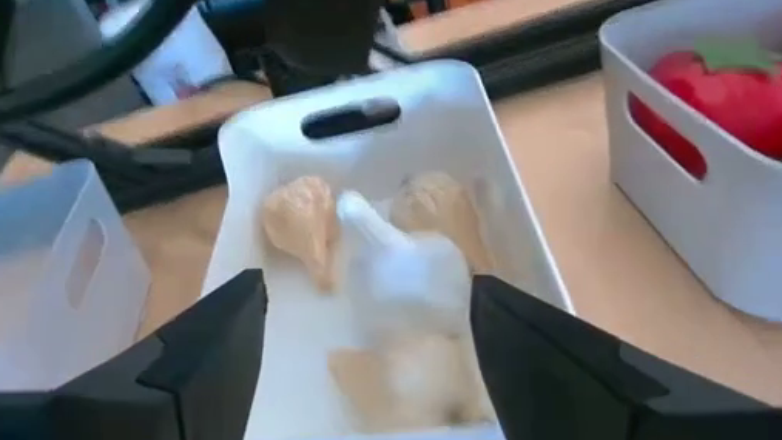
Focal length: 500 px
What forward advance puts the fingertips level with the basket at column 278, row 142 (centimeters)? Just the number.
19.0
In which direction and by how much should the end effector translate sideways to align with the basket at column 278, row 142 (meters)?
left 0.039
